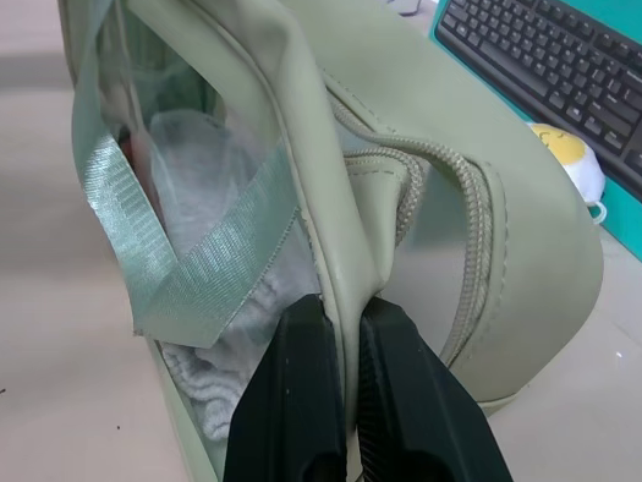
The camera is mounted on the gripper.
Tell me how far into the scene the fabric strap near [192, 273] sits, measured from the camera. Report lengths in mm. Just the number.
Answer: 128
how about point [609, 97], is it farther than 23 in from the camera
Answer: No.
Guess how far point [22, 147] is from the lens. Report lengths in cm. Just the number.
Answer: 30.9
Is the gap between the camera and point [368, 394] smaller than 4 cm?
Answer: No.
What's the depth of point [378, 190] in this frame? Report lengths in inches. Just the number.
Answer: 3.8
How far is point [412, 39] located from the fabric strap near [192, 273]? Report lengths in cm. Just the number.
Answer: 9.0
